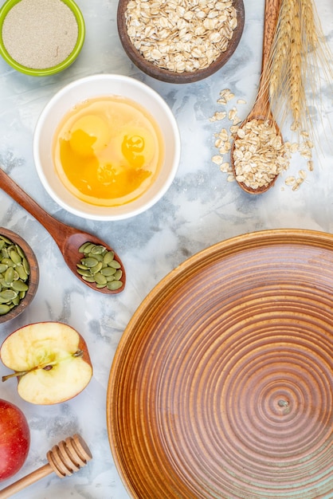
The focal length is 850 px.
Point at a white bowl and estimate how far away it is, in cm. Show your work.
Pixel: (92, 92)
Edges: (41, 181), (167, 106)
Apparent size = sqrt((167 - 41)^2 + (181 - 106)^2) = 147 px
Physical size: about 12.2 cm
Depth = focal length * physical size / apparent size = 850 * 12.2 / 147 = 70.5 cm
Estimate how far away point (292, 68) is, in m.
0.73
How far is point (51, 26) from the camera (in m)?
0.73
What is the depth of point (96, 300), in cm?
75.4
